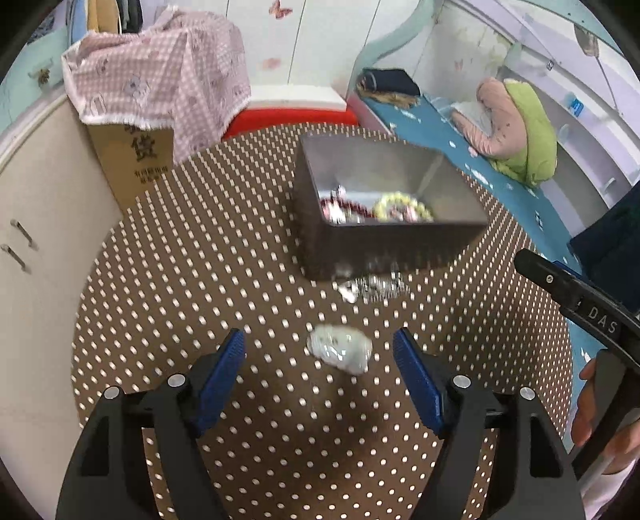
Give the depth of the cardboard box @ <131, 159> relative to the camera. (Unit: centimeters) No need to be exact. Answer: 65 centimeters or so.
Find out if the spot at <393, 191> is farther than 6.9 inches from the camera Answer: yes
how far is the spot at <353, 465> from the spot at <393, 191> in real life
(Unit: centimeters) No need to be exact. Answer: They're about 25 centimeters apart.
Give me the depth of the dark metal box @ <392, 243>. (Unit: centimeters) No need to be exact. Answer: It's roughly 16 centimeters from the lens.
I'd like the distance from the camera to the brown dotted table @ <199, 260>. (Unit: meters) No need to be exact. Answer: It's about 0.18 meters away.
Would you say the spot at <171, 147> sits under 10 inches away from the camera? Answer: no
